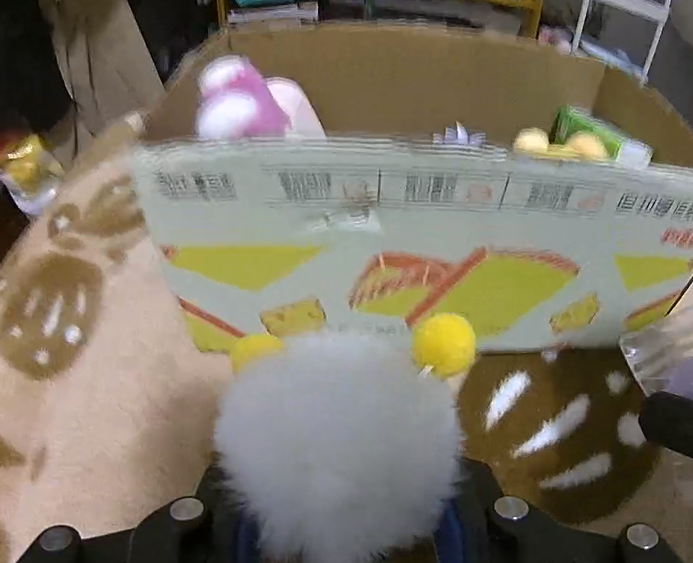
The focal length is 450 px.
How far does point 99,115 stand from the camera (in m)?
0.845

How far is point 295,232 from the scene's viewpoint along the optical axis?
0.148 m

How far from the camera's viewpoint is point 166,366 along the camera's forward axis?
0.208m

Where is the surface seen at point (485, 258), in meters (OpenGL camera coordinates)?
(0.051, 0.009, -0.158)

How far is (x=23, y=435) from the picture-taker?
7.30 inches

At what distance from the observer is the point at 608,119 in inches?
9.27

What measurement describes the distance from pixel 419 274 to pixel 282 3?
0.878 metres

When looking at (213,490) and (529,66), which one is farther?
(529,66)

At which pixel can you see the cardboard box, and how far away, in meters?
(426, 243), 0.153 meters

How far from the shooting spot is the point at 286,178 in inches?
5.17

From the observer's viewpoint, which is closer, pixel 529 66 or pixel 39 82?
pixel 529 66

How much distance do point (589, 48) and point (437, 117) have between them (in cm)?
78.9

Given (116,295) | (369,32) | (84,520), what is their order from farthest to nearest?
(116,295)
(369,32)
(84,520)

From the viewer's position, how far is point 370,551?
0.243 ft

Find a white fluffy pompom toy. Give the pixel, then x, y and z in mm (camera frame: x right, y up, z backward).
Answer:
[336, 461], at (-2, -34, -79)

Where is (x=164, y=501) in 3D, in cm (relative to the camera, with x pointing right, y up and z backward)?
(-7.8, -9.3, -16.3)

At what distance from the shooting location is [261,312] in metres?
0.179

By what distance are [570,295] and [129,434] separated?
20.9 centimetres

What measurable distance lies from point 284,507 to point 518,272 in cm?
12.6
